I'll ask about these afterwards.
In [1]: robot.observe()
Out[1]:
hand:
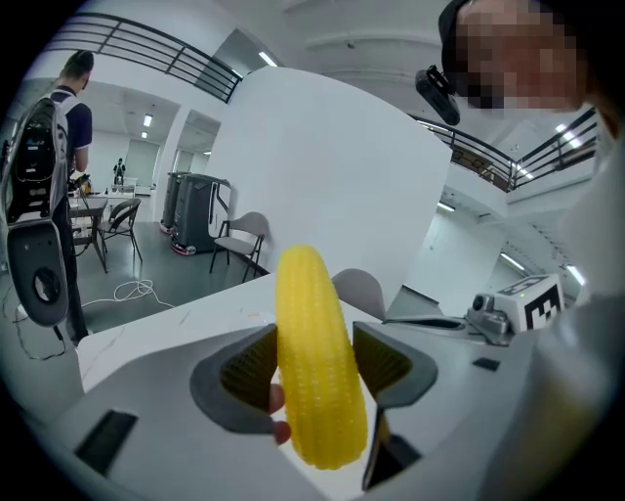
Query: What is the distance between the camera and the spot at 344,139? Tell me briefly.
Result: 50.8 inches, roughly.
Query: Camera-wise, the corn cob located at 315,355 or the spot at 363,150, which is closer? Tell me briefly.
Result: The corn cob located at 315,355 is closer.
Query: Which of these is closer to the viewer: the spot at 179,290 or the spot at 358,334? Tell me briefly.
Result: The spot at 358,334 is closest.
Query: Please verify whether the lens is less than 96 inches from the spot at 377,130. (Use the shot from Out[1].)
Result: yes
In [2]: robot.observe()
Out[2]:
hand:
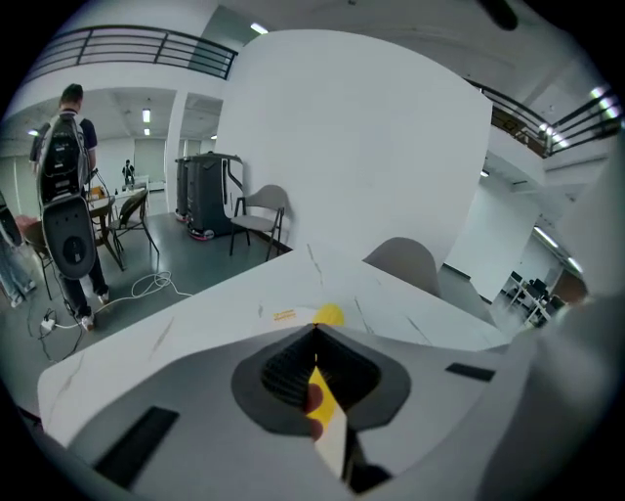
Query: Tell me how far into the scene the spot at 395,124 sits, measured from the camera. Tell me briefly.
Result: The spot at 395,124 sits about 33.3 inches away.
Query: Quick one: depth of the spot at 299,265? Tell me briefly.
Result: Depth: 14.4 inches.
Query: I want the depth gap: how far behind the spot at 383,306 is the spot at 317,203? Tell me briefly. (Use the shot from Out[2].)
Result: 45.6 inches more distance.
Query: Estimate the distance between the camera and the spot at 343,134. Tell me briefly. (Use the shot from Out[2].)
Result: Its depth is about 43.1 inches.
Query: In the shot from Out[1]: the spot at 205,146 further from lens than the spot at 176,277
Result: yes
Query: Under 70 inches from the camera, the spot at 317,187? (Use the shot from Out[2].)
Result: yes
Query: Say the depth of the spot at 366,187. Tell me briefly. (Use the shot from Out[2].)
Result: Around 44.8 inches.
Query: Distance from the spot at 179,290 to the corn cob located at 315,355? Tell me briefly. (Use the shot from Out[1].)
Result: About 65.3 inches, straight-line.
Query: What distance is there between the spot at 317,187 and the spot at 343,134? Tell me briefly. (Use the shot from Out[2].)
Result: I get 21.4 inches.
